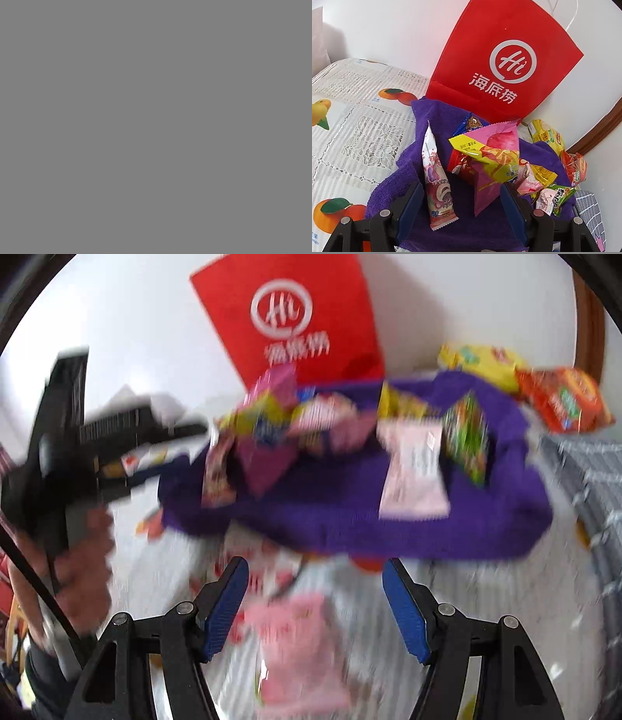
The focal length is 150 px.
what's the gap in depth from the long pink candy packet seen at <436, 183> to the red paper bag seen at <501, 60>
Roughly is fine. 83 millimetres
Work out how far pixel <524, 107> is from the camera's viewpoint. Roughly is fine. 297 millimetres
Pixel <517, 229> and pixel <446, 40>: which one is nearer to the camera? Pixel <517, 229>
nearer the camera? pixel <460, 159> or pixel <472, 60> Pixel <460, 159>
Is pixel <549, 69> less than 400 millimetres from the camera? Yes
